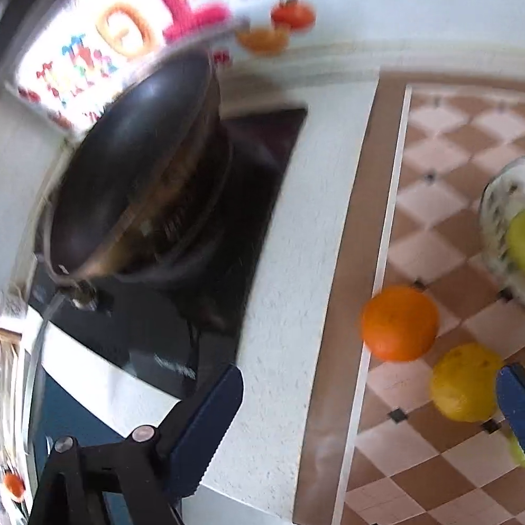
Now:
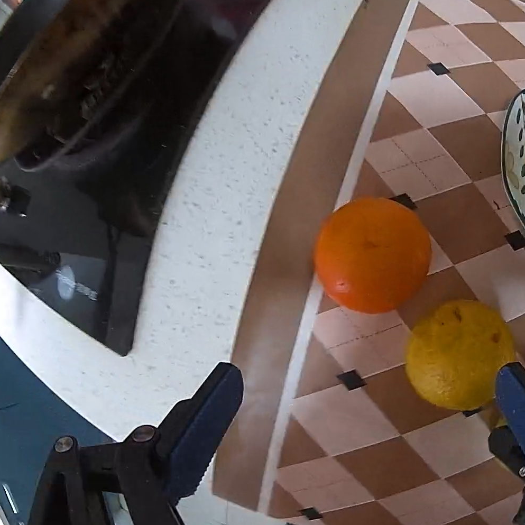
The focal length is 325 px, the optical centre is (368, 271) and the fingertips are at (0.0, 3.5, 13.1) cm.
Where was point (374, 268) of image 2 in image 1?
[399, 330]
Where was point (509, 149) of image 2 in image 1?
[485, 231]
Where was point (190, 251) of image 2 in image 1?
[270, 337]
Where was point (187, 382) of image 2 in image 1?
[274, 433]
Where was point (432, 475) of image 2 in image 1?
[470, 485]
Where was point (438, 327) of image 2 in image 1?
[446, 361]
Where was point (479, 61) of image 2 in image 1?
[459, 161]
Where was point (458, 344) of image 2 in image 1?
[459, 370]
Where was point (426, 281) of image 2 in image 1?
[441, 336]
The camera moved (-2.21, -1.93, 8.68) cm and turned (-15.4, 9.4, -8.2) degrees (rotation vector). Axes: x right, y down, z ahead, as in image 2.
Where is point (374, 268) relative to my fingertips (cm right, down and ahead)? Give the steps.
Same point in image 1: (399, 330)
Lens distortion: small
With the camera's turn undone = (399, 330) rotated by (15.4, -9.4, 8.2) degrees = (343, 242)
Parallax in x = 343 - 374 = -31 px
Pixels from centre = 343 - 368 = -25 px
Depth = (focal length · move right - pixels from centre · move ahead) / parallax = (325 · (-2.21) - (-25) · 8.68) / (-31) = (-718.25 - (-217)) / (-31) = -501.25 / (-31) = 16.2 cm
Right of the camera = (x - centre x) · depth / focal length = (374 - 368) · 16.2 / 325 = 0.3 cm
Down from the camera = (y - centre y) · depth / focal length = (268 - 271) · 16.2 / 325 = -0.1 cm
Offset = (right, down, depth) - fingertips = (0.3, -0.1, 16.2) - (0.0, 3.5, 13.1) = (0.3, -3.6, 3.1) cm
Would closing now pinch that exact spot? no
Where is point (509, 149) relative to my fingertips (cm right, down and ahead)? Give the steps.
Same point in image 1: (485, 231)
Lens distortion: too large to triangulate
Depth ≈ 18.7 cm
Right of the camera ≈ 9.3 cm
Down from the camera ≈ -8.0 cm
Offset = (right, down, depth) - fingertips = (9.3, -8.0, 18.7) - (0.0, 3.5, 13.1) = (9.3, -11.5, 5.6) cm
Would closing now pinch that exact spot? no
